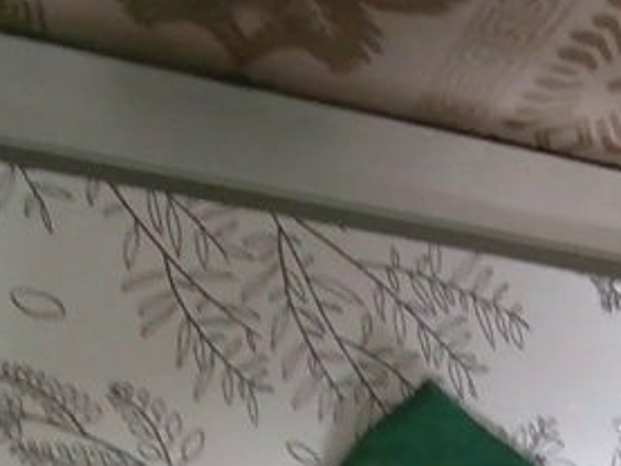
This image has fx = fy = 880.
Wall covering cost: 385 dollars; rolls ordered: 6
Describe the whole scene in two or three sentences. A plain whitish-grey strip crosses the upper part of the view, sloping down to the right. Above it is a beige surface with brown ornamental patterns, and below it is a white surface with thin, dark drawings of branches and leaves. A dark green pointed shape pokes up from the bottom edge, right of centre.
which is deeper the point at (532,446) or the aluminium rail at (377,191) The aluminium rail at (377,191).
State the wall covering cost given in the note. The wall covering cost is 385 dollars.
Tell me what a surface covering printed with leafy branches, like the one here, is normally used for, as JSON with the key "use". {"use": "decorating a surface"}
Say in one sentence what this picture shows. A pale, straight strip runs at a slant between a brown-patterned surface and a white surface printed with leafy branches, with the corner of something green at the bottom.
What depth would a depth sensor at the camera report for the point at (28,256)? 14.4 cm.
